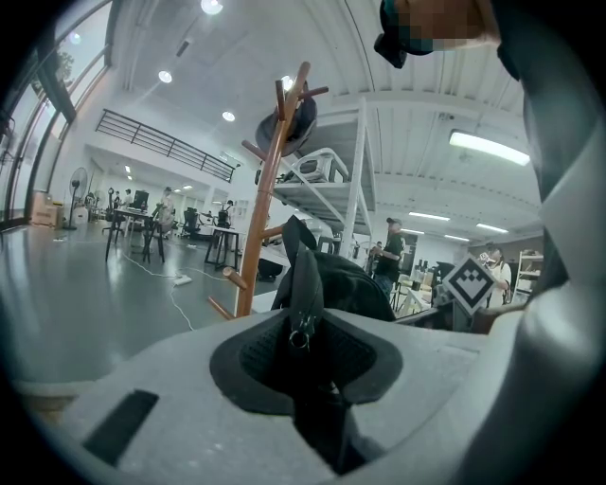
the spot at pixel x=391, y=152 camera depth:
204.0 cm.
viewer distance to the rack located at x=266, y=205:
28.4 cm.
the bag located at x=305, y=300 depth from viewpoint:
10.0 cm.
camera depth of the spot at pixel x=251, y=288:
27.7 cm.
farther from viewpoint the spot at pixel x=426, y=188 vs the spot at pixel x=212, y=311:
The spot at pixel x=426, y=188.
the spot at pixel x=371, y=129 z-depth:
168.6 cm.
depth of the spot at pixel x=355, y=119:
62.8 cm.
the spot at pixel x=270, y=249 camera distance:
85.1 cm.
